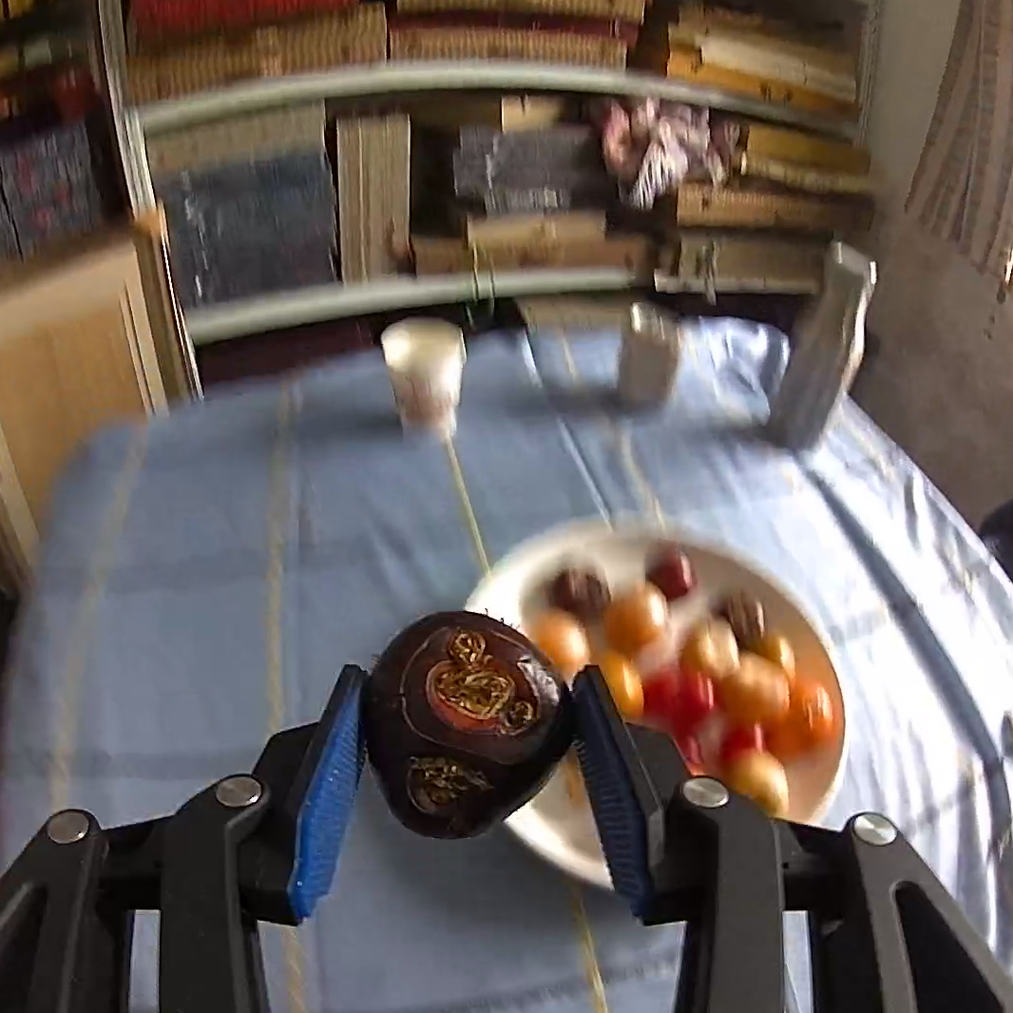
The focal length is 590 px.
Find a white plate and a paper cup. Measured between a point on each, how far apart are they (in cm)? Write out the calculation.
White plate: pixel (554, 827), depth ≈ 28.8 cm
Paper cup: pixel (422, 351), depth ≈ 52.3 cm
Gap across the image ≈ 34.3 cm
Depth gap = 52.3 − 28.8 = 23.5 cm
Distance = √(gap across the image² + depth gap²) = √(34.3² + 23.5²) = 41.6 cm
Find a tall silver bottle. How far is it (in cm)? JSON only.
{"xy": [829, 330], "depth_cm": 44.8}
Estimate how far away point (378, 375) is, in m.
0.606
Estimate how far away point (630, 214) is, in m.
1.265
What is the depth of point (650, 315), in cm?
54.3
